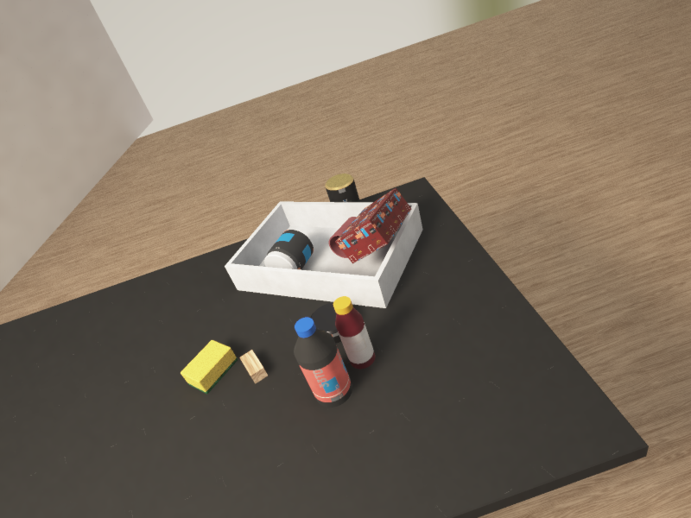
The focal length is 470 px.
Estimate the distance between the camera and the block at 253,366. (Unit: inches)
34.4 inches
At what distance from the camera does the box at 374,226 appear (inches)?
36.1 inches
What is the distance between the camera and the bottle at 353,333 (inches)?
30.7 inches
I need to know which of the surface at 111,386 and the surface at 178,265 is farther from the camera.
The surface at 178,265
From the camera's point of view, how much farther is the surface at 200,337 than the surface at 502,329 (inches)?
7.5 inches
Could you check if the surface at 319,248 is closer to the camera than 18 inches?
No
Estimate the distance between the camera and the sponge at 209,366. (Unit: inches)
34.7 inches
